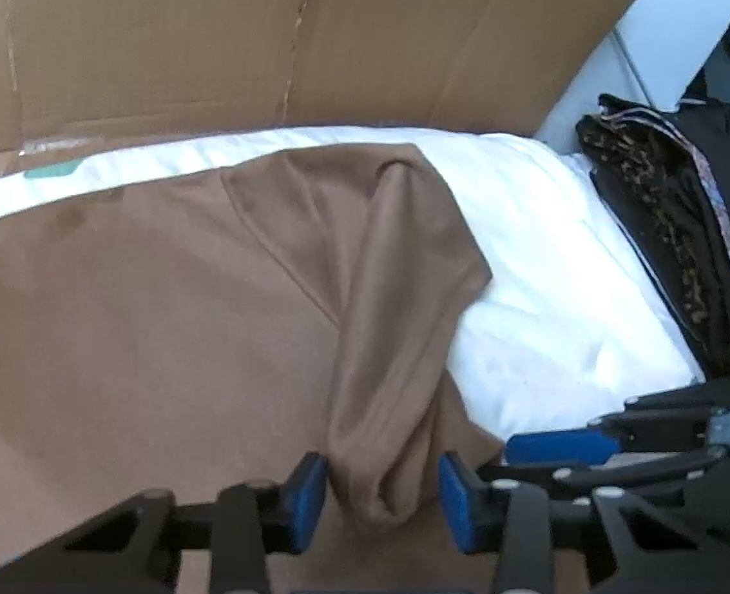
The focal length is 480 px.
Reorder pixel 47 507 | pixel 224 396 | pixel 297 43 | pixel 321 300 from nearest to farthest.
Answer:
pixel 47 507, pixel 224 396, pixel 321 300, pixel 297 43

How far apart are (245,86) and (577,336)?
0.907ft

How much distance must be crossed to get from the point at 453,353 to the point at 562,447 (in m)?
0.071

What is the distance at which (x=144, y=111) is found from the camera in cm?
29.9

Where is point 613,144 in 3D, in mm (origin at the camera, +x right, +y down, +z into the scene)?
(200, -130, 338)

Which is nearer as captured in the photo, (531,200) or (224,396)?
(224,396)

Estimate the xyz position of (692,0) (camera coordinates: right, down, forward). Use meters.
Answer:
(0.275, -0.269, 0.277)

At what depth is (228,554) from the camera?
6.9 cm

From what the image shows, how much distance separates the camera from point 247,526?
7.9 centimetres

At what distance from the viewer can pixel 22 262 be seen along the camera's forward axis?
0.194 meters

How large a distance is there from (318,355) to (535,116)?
28.8cm

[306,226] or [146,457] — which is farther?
[306,226]

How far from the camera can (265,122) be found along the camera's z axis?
0.339 metres

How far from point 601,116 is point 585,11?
9.7 centimetres

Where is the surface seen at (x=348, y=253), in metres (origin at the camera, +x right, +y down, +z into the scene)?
(-0.008, -0.021, 0.236)

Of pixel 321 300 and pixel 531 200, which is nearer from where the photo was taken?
pixel 321 300

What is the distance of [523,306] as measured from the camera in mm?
261

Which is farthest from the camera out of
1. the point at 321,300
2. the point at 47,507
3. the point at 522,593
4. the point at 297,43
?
the point at 297,43

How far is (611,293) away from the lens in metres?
0.279

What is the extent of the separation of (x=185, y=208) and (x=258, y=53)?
0.133 metres

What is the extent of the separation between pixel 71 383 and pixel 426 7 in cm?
29.7

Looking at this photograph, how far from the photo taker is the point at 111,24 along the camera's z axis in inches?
9.46

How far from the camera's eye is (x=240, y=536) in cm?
7.5
